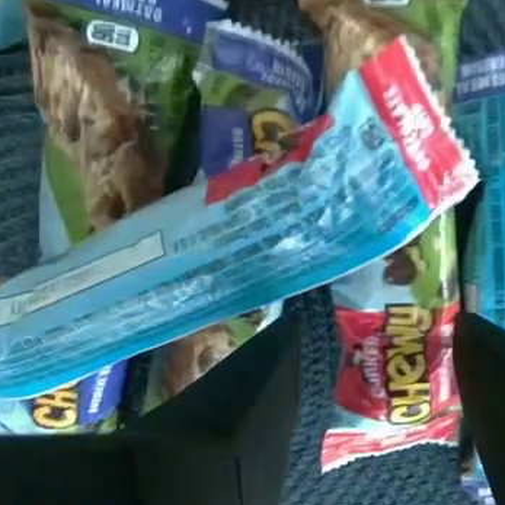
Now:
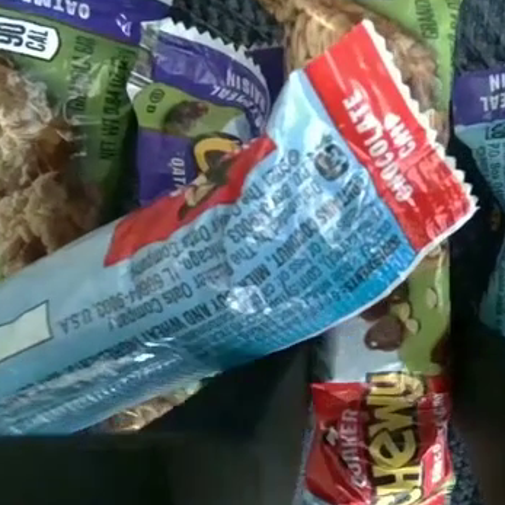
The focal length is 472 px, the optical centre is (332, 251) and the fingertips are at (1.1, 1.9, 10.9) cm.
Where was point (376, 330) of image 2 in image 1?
[392, 268]
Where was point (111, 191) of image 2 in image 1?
[173, 158]
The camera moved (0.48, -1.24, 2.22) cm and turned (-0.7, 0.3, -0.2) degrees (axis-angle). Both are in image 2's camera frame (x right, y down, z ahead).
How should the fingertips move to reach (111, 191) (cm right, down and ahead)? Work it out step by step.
In image 1: (173, 158)
Lens distortion: small
Corrected for the turn = (173, 158) rotated by (0.7, -0.3, 0.2) degrees = (170, 151)
Disparity in x = 170 - 111 = 59 px
Pixels from centre = 170 - 332 = -162 px
Depth = (focal length * move right - pixels from centre * move ahead) / disparity = (472 * 0.48 - (-162) * 2.22) / 59 = (226.56 - (-359.64)) / 59 = 586.2 / 59 = 9.9 cm
Right of the camera = (x - centre x) * depth / focal length = (111 - 332) * 9.9 / 472 = -4.6 cm
Down from the camera = (y - centre y) * depth / focal length = (191 - 251) * 9.9 / 472 = -1.3 cm
Offset = (right, down, depth) - fingertips = (-4.6, -1.3, 9.9) - (1.1, 1.9, 10.9) = (-5.7, -3.2, -1.0) cm
If I closed now, would that point be between the fingertips? no
